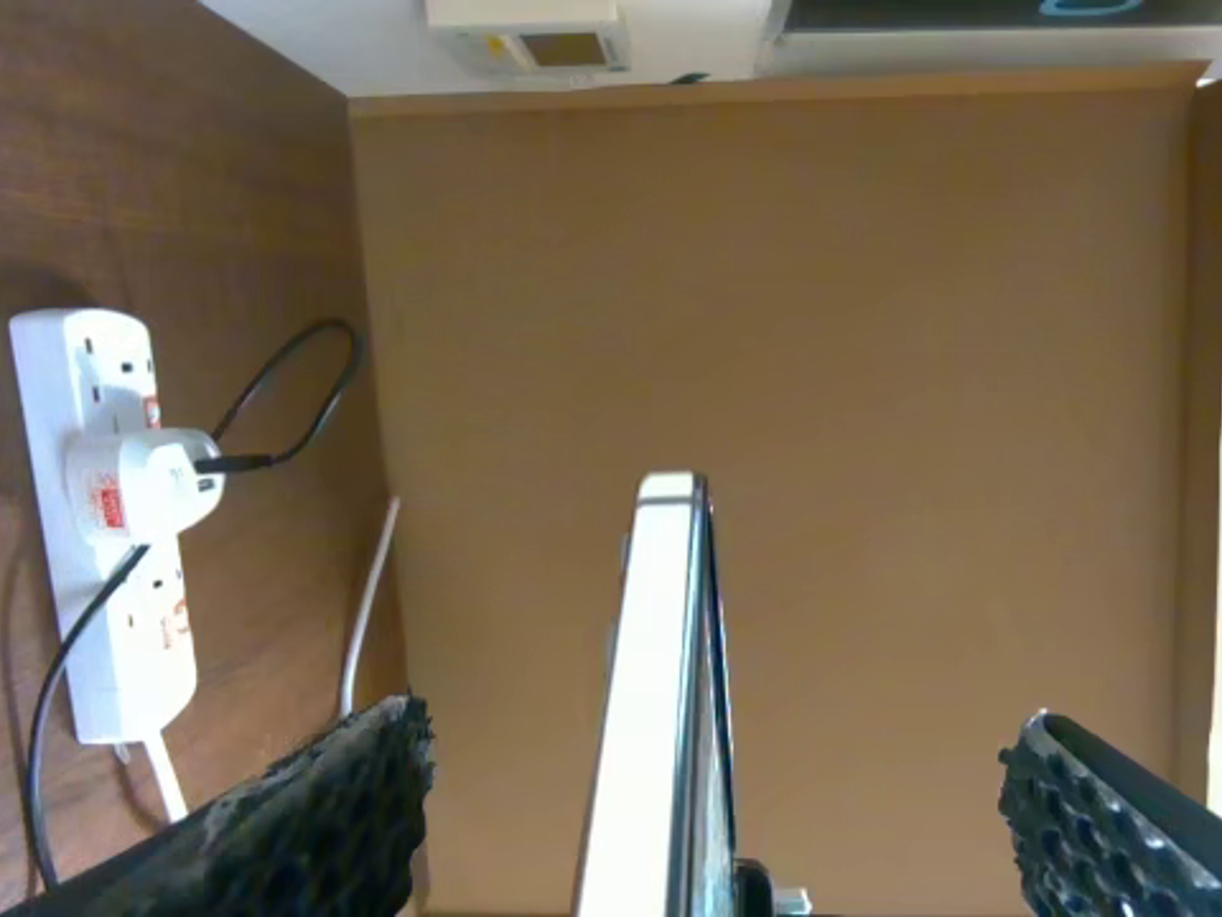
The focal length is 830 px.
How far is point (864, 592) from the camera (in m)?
0.802
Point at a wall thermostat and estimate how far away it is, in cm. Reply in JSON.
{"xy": [510, 36], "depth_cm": 55.3}
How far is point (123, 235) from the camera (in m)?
0.436
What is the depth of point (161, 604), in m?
0.415
